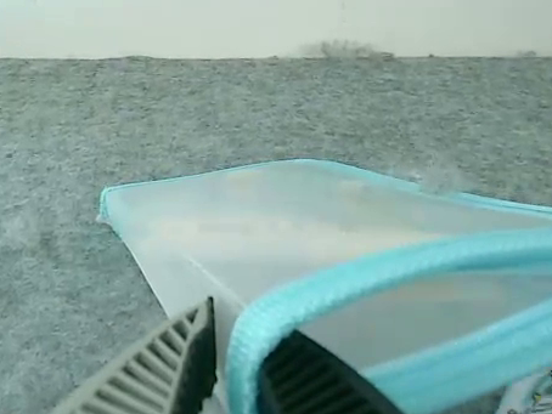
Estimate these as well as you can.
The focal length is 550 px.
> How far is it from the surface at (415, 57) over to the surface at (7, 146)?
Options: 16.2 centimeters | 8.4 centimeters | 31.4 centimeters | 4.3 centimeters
31.4 centimeters
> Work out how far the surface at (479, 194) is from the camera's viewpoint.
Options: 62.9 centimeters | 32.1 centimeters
32.1 centimeters
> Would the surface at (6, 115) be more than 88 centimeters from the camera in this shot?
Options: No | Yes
No
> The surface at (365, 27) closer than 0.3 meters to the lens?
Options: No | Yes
No
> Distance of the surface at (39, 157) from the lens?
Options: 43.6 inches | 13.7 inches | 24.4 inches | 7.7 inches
13.7 inches
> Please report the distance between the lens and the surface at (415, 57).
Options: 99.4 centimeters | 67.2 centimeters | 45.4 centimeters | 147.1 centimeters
45.4 centimeters
